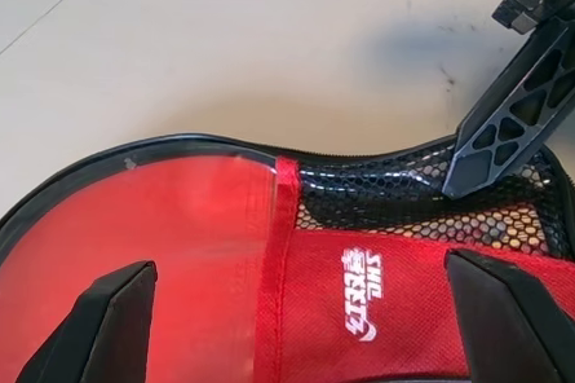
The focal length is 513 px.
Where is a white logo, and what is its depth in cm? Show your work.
Location: (362, 292)
Opposite edges: (361, 248), (364, 340)
Span in pixels = √((364 - 361)² + (340 - 248)²) = 92 px
True span ≈ 3.9 cm
Distance from the camera = focal length × true span / span in pixels = 513 × 3.9 / 92 = 21.7 cm
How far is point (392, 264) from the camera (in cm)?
20.5
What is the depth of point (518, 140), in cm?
21.0
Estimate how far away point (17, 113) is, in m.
0.38
